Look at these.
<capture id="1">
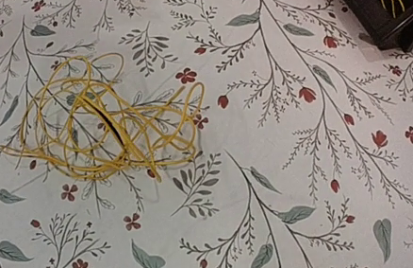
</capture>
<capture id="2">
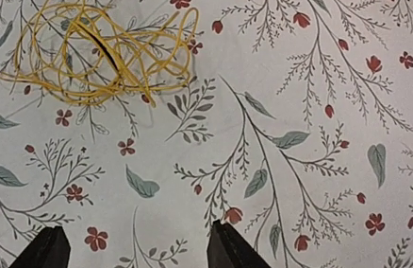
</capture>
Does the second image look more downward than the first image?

yes

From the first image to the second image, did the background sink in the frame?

no

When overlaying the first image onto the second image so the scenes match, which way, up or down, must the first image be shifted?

up

